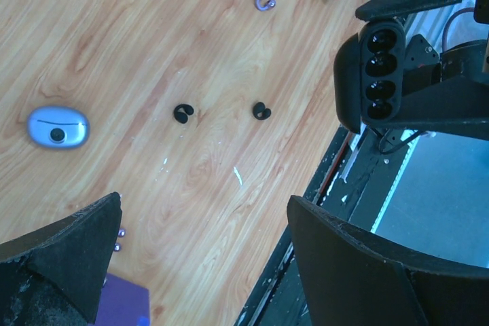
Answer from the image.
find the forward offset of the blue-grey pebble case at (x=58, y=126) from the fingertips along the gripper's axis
14.6 cm
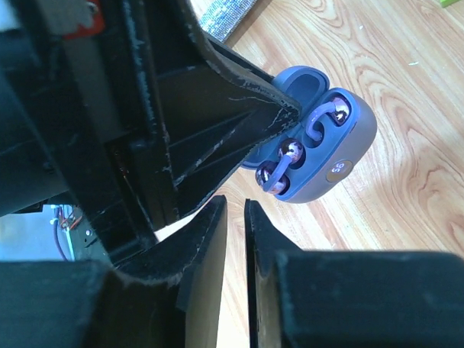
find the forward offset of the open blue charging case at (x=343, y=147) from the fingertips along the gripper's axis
1.9 cm
